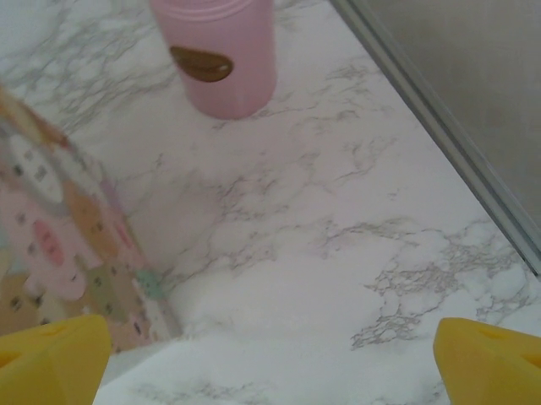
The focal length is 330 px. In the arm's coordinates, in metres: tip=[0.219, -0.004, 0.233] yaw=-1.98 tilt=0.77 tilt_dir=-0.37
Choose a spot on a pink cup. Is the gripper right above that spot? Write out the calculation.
Pink cup: pixel (221, 40)
Spot straight below the gripper: (282, 325)
Error right in the image ≈ -0.045 m
Error up in the image ≈ 0.213 m
Image right, in the arm's axes = (cos(yaw), sin(yaw)) = (cos(-1.98), sin(-1.98)) = (-0.398, -0.917)
Image up, in the arm's axes = (-sin(yaw), cos(yaw)) = (0.917, -0.398)
Move = error right × image right + error up × image up = -0.045 × (-0.398, -0.917) + 0.213 × (0.917, -0.398) = (0.213, -0.044) m
New position = tip + move = (0.219, -0.004) + (0.213, -0.044) = (0.432, -0.048) m
Length of the move = √(0.213² + (-0.044)²) = 0.217 m
Lined up (within 0.02 m)? 0.217 ≥ 0.02, so no
